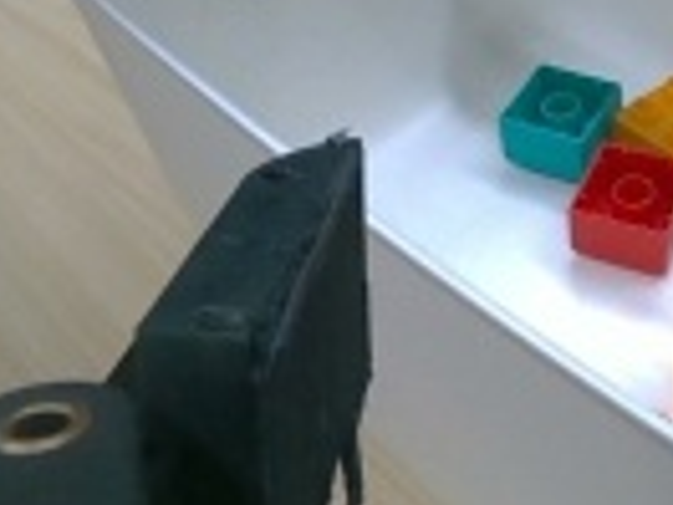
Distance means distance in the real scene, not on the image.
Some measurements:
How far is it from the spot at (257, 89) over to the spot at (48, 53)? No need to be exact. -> 17 cm
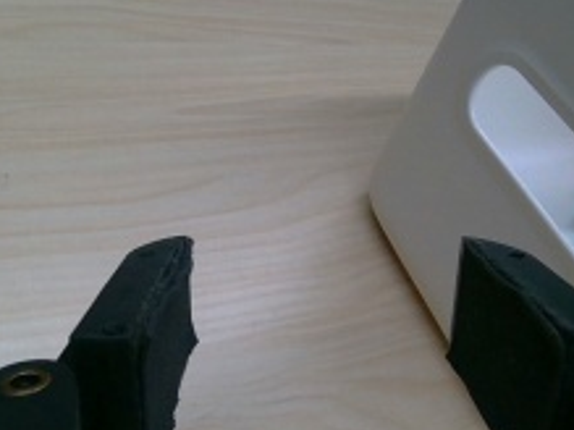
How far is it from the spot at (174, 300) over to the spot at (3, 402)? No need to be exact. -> 3 cm
